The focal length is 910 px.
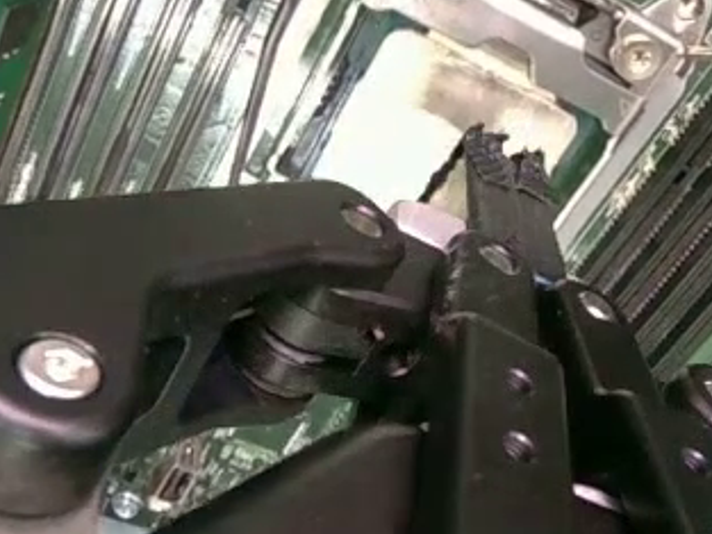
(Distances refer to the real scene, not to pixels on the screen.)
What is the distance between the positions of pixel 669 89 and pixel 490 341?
102 mm

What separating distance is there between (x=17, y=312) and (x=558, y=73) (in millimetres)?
123

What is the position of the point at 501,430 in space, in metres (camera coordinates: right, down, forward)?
(0.014, 0.015, 0.083)

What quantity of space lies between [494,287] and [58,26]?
0.102 metres

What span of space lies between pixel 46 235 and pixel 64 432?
23 millimetres

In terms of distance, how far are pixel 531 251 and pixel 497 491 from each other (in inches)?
2.57

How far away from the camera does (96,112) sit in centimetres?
18.1

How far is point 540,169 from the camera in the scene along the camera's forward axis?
159 mm

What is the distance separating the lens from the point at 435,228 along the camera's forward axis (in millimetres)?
134

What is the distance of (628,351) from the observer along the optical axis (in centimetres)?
11.6

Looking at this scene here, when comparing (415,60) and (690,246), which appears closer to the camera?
(415,60)

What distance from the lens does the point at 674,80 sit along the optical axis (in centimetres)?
17.5

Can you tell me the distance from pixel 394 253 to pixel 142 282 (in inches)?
1.58

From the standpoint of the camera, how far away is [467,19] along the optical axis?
0.164 m

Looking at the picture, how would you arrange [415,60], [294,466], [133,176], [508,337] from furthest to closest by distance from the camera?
[133,176] → [415,60] → [508,337] → [294,466]

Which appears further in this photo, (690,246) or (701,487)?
(690,246)

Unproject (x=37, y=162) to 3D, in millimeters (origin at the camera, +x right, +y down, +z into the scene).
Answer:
(-64, -21, 187)

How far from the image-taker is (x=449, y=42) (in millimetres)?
167

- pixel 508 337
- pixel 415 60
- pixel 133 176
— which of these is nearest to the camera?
pixel 508 337

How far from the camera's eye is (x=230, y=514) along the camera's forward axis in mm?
71

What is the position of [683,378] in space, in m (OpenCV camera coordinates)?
(0.044, 0.015, 0.117)

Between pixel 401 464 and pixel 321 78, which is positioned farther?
pixel 321 78

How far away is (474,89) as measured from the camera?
17.2 cm
